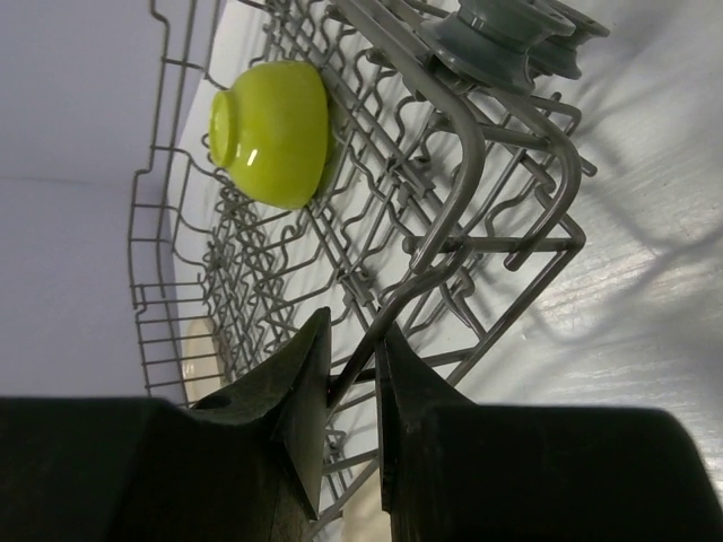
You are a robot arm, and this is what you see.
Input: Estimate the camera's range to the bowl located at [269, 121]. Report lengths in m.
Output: approximately 0.290 m
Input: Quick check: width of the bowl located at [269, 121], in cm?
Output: approximately 8.6 cm
